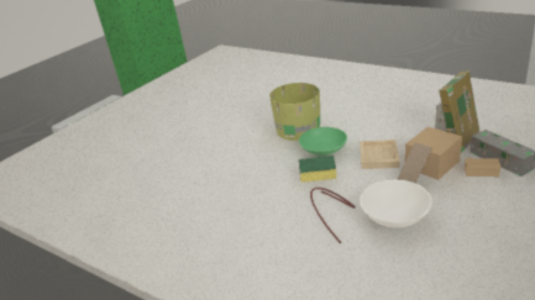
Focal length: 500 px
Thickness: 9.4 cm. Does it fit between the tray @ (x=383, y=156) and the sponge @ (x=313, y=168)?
no
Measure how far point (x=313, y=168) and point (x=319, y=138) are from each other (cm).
18.4 cm
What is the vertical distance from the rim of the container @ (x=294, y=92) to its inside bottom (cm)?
11.2 cm
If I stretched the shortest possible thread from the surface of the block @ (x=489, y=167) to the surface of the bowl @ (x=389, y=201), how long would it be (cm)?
14.8 cm
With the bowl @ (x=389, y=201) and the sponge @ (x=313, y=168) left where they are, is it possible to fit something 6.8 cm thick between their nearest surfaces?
yes
